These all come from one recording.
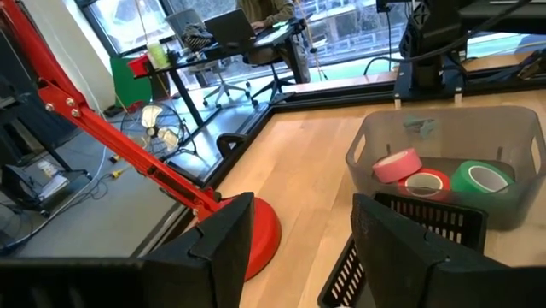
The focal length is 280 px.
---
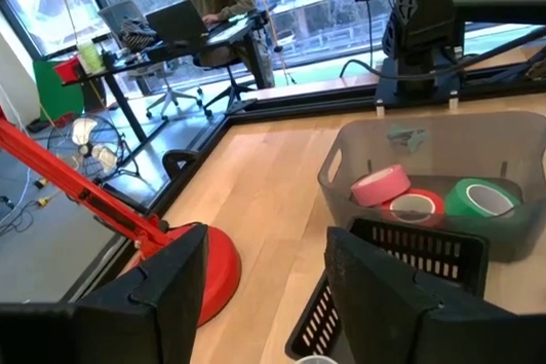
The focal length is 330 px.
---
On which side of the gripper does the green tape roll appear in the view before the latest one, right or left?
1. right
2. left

1.

